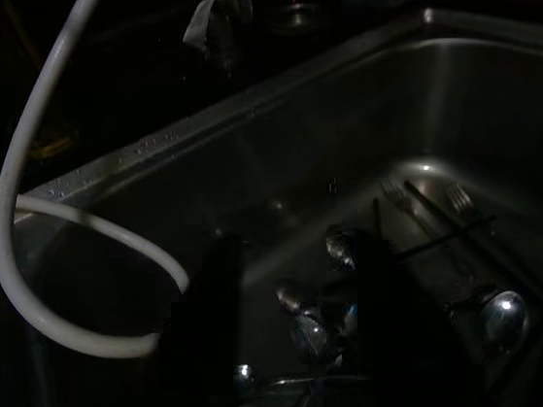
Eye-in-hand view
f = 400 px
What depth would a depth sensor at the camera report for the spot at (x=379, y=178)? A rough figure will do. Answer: 540 mm
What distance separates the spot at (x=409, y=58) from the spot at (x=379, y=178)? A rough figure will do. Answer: 160 mm
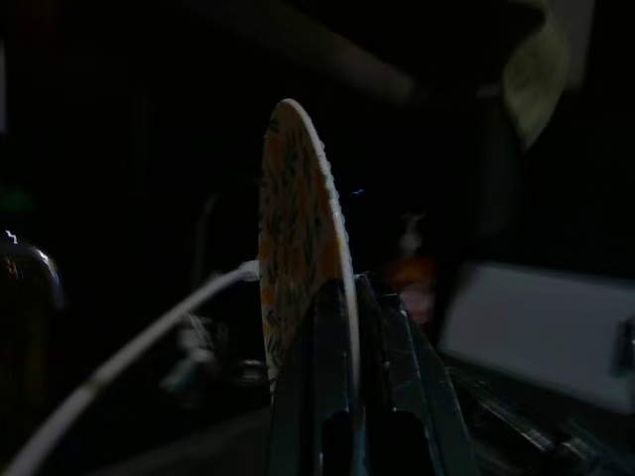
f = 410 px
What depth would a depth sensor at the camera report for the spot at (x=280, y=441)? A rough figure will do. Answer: 64 mm
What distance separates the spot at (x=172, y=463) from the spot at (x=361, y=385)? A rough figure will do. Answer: 475 mm
